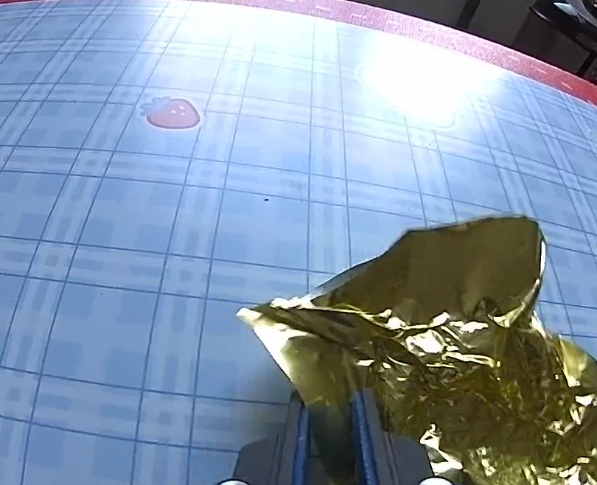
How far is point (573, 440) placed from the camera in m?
0.121

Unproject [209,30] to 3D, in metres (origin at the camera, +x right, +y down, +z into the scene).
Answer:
(-0.056, -0.133, 0.259)

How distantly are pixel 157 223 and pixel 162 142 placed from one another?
4.6 centimetres

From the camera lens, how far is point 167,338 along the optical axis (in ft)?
0.456

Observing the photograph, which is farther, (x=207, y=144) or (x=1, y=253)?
(x=207, y=144)

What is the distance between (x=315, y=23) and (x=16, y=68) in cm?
19.4

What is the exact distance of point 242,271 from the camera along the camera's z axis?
0.522ft

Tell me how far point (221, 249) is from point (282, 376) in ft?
0.170

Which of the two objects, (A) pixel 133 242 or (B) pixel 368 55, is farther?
(B) pixel 368 55

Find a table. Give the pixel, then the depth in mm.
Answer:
(33, 279), 141 mm

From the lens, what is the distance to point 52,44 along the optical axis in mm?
231

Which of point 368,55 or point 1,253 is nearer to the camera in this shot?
point 1,253

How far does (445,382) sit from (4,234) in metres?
0.166

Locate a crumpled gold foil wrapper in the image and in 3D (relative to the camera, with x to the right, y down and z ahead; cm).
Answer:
(461, 366), at (4.8, 3.6, 12.5)

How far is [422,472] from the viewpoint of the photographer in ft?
0.269

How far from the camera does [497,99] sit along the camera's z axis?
0.278m

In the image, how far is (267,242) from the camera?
0.169 m

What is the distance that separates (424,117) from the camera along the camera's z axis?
0.790 feet

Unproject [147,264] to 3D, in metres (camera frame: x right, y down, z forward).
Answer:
(-0.053, 0.007, 0.154)
